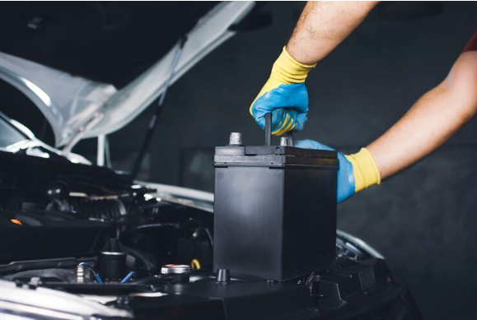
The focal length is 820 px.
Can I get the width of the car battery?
Approx. 0.18 m

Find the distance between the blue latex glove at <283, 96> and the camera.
Approx. 1.42 m

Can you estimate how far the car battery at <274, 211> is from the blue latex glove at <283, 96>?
Approx. 0.28 m

